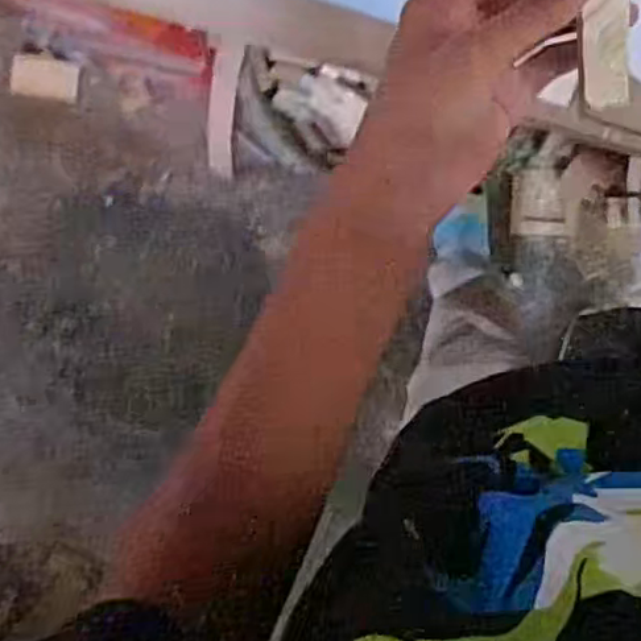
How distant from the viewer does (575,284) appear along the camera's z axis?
1.451 meters

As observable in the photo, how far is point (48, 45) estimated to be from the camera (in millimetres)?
1638

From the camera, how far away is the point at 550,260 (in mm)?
1453

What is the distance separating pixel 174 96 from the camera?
5.309 feet

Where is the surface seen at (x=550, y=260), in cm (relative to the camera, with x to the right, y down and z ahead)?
(42.5, -11.1, 145.3)

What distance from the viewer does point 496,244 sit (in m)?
1.458

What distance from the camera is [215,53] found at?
4.314ft

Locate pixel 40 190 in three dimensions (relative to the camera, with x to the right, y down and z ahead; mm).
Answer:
(-545, -268, 1707)

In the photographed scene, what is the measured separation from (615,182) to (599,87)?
113.2cm

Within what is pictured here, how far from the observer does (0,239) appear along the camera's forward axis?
172.8cm

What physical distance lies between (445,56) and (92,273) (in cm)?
146.8

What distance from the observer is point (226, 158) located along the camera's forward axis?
59.40 inches

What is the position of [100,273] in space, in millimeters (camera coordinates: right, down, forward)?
(-426, -104, 1717)

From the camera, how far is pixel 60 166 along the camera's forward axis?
5.518 ft

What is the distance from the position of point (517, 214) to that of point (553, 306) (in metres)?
0.186

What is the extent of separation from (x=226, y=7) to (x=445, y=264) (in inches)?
22.58
